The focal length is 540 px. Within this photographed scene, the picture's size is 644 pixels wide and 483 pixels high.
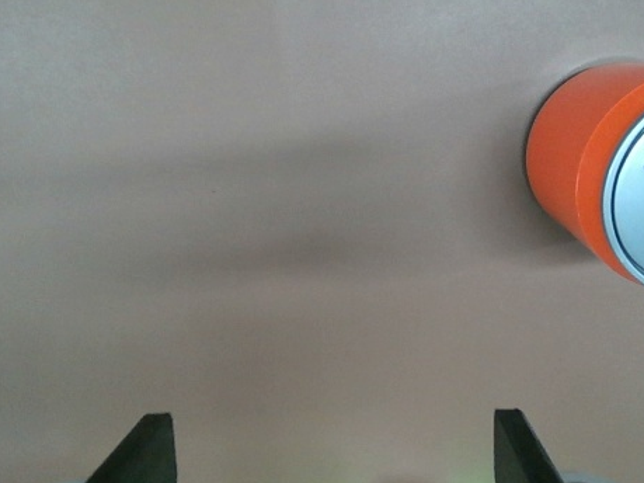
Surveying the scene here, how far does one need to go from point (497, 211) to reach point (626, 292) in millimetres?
184

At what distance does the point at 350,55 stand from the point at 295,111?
0.275 ft

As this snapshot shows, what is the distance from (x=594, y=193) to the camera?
0.387 metres

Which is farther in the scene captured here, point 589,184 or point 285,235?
point 285,235

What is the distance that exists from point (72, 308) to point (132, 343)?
3.35 inches

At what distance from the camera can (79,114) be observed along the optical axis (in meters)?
0.623

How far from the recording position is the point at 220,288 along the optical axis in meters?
0.670

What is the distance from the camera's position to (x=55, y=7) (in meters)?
0.588

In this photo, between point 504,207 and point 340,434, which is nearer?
point 504,207

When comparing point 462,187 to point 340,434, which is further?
point 340,434

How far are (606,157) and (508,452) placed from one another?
11.97 inches

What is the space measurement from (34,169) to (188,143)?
187mm

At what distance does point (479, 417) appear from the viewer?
681 mm

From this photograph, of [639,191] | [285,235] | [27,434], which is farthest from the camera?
[27,434]

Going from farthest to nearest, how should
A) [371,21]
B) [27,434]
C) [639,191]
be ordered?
[27,434]
[371,21]
[639,191]

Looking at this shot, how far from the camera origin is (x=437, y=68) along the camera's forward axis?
0.555 m

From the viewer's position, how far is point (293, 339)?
67.9cm

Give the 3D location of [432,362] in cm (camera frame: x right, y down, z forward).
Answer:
(13.7, 14.9, 66.5)

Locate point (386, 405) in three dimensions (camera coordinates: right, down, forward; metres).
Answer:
(0.083, 0.207, 0.692)

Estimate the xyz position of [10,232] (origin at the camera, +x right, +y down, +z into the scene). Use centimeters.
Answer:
(-37.1, -1.2, 68.1)

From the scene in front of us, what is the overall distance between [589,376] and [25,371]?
719 millimetres

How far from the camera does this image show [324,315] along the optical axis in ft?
2.175

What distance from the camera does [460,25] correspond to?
538 millimetres
